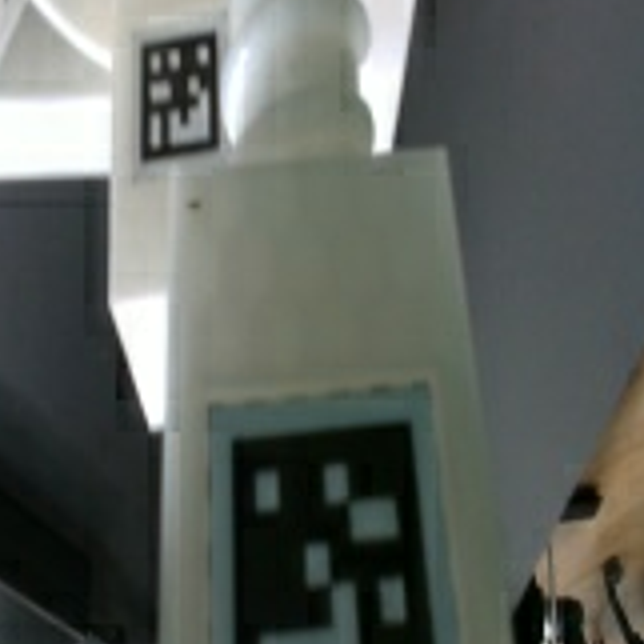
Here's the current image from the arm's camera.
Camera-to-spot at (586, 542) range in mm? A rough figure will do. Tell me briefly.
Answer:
About 2407 mm from the camera.
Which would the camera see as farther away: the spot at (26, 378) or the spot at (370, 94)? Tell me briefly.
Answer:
The spot at (26, 378).
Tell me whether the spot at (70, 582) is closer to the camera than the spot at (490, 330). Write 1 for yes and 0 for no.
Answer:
0
